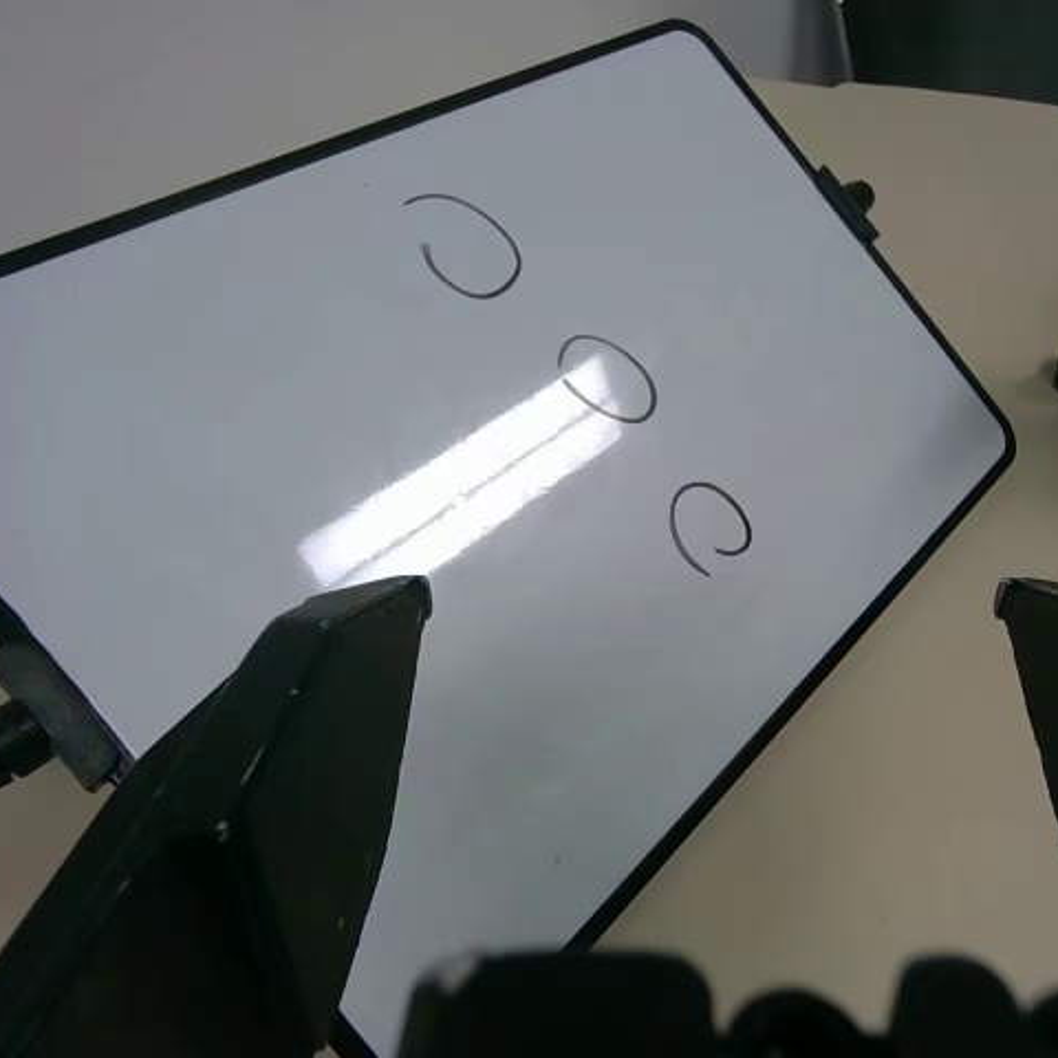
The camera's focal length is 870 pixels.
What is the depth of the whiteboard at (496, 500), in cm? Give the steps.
Actual span ≈ 19.5 cm
Opposite edges: (240, 174), (715, 777)
Span in pixels = √((715 − 240)² + (777 − 174)²) = 768 px
Distance from the camera = focal length × actual span / span in pixels = 870 × 19.5 / 768 = 22.1 cm
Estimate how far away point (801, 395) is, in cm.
27.8
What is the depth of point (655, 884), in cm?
21.1
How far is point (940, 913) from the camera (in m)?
0.21
